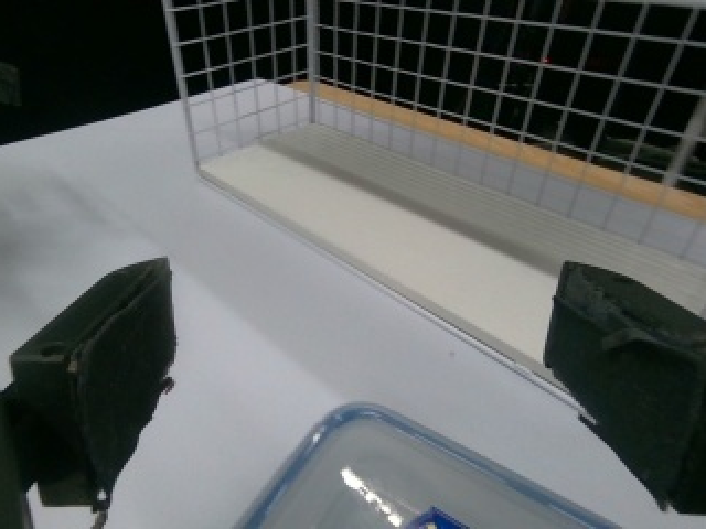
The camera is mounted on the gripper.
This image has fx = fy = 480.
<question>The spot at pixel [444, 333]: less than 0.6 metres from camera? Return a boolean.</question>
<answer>true</answer>
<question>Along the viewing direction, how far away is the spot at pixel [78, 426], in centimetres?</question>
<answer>6.1 centimetres</answer>
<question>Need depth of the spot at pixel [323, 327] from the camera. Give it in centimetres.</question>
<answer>30.0 centimetres</answer>
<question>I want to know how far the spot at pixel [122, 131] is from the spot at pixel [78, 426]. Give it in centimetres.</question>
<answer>56.2 centimetres</answer>
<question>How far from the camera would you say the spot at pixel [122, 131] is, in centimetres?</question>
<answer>53.9 centimetres</answer>
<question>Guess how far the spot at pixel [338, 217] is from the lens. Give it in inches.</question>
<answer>14.9 inches</answer>
